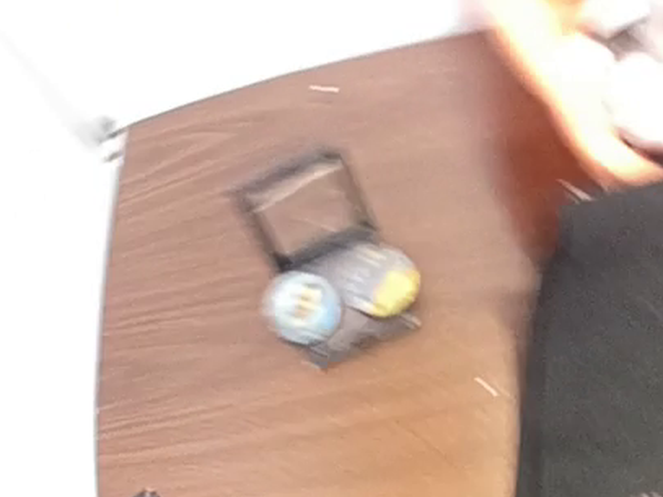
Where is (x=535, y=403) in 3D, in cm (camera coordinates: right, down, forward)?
(11.3, 8.8, 28.5)

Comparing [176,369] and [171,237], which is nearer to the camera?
[176,369]

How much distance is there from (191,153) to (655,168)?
1.164ft

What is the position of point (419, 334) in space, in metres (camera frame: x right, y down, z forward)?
(0.053, 0.052, 0.324)

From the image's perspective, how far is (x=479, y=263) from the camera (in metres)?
0.332

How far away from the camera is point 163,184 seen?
1.443 feet

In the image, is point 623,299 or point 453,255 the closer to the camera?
point 623,299

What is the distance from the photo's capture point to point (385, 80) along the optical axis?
0.420 m

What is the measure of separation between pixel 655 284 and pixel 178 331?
0.317 metres

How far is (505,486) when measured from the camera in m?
0.271

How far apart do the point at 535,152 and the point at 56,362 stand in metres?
0.391

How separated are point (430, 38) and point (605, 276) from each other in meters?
0.246

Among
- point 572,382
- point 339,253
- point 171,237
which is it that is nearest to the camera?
point 572,382

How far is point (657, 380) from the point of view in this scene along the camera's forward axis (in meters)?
0.267

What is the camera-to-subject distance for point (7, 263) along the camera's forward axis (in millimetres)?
378

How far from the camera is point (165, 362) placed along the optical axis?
1.206 ft

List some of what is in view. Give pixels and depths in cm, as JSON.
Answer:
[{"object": "small dark case", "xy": [307, 207], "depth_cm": 33.8}]

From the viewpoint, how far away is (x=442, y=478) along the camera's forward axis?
0.930 feet
